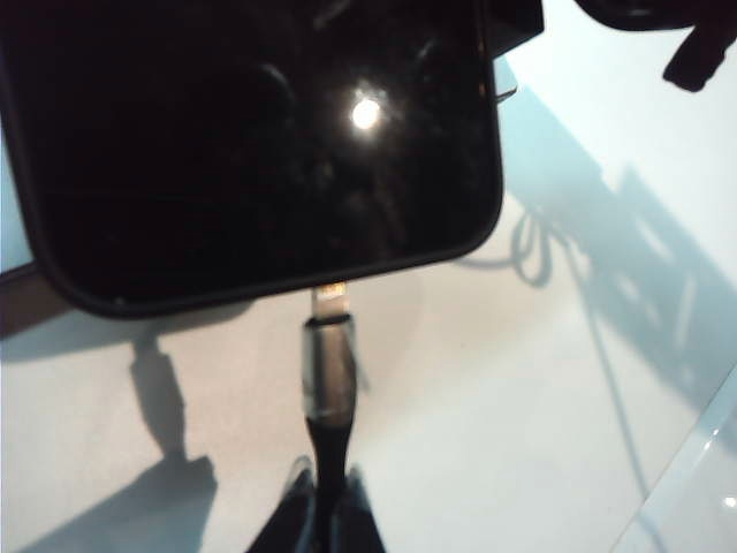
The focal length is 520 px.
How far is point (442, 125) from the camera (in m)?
0.094
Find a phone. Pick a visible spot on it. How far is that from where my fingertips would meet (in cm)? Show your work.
Where the fingertips would meet: pixel (327, 487), depth ≈ 9.5 cm
Phone: pixel (248, 138), depth ≈ 8.0 cm
Ahead = object depth - fingertip depth = 8.0 - 9.5 = -1.5 cm
Right of the fingertips ≈ -1.1 cm
Down from the fingertips ≈ -5.9 cm
Straight-line distance = sqrt(ahead^2 + right^2 + down^2) = sqrt((-1.5)^2 + (-1.1)^2 + (-5.9)^2) = 6.2 cm
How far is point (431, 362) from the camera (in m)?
0.201
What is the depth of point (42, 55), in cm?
6.8
